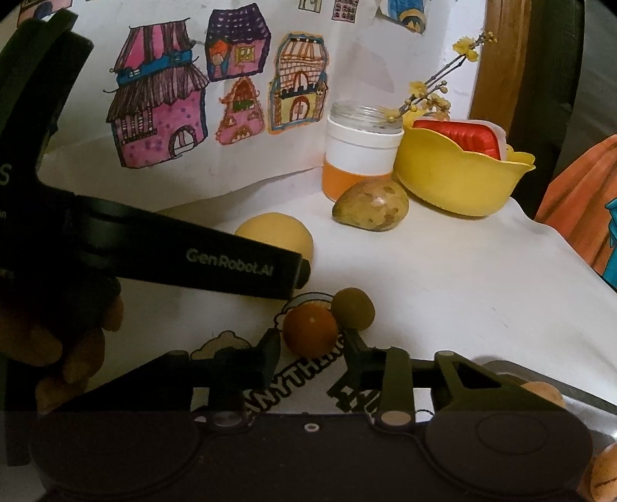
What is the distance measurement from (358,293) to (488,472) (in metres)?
0.149

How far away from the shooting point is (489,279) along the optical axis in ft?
0.798

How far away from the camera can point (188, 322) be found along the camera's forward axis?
0.585ft

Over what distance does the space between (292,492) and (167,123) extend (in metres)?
0.227

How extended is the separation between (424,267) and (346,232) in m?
0.082

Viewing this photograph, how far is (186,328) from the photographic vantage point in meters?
0.174

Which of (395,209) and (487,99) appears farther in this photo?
(487,99)

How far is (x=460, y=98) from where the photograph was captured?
38.8 centimetres

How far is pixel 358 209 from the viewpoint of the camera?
26.3cm

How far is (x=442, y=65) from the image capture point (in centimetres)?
37.4

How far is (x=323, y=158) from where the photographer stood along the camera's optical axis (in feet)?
1.028

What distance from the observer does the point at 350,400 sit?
0.491 feet

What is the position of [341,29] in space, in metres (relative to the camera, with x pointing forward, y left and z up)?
(0.228, -0.032, 0.252)

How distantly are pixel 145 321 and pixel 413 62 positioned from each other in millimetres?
456

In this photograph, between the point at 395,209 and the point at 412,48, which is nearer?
the point at 395,209

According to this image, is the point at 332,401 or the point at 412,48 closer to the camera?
the point at 332,401

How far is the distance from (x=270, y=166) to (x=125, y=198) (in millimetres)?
143

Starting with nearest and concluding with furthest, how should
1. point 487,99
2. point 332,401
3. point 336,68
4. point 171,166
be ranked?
point 332,401
point 171,166
point 336,68
point 487,99

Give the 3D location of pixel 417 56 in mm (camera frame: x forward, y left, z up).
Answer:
(324, -157, 312)

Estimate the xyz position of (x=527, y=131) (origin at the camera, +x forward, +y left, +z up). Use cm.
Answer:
(45.9, -48.6, 30.4)

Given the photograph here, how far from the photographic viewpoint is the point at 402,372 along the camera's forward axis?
0.078 meters

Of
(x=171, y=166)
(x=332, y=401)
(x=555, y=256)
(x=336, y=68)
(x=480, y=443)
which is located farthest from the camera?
(x=555, y=256)

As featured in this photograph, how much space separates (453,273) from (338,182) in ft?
0.498
